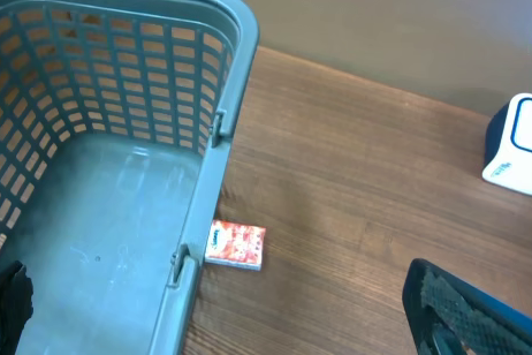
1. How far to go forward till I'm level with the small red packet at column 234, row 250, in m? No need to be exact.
Close to 0.30 m.
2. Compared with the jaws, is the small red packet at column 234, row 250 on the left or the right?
Easy: right.
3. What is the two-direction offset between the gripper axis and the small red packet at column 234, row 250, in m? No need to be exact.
It's 0.02 m to the right and 0.25 m down.
